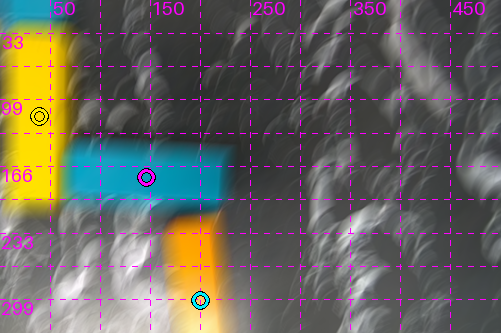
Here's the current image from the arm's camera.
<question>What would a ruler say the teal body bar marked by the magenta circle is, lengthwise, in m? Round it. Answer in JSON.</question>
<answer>{"estimate_m": 0.09}</answer>
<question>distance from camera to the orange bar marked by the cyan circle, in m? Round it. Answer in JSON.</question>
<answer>{"estimate_m": 0.19}</answer>
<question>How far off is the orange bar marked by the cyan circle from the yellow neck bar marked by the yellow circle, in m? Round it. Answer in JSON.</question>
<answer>{"estimate_m": 0.13}</answer>
